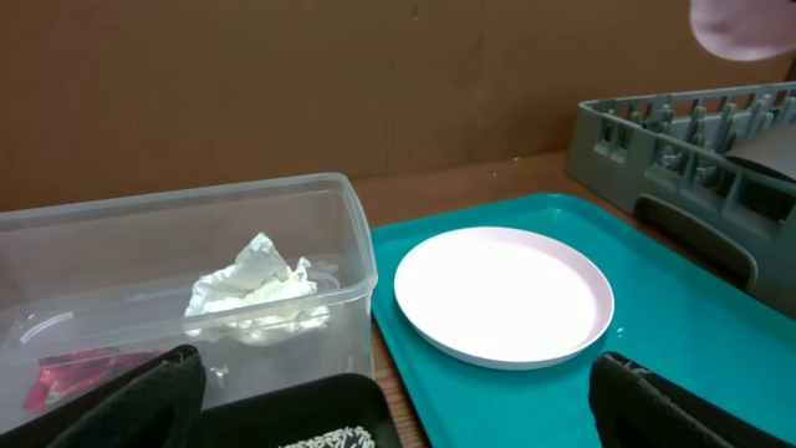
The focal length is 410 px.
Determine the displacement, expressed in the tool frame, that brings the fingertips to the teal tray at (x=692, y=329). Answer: right 23.8 centimeters, down 14.6 centimeters, forward 18.5 centimeters
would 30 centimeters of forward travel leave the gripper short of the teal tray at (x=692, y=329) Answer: nope
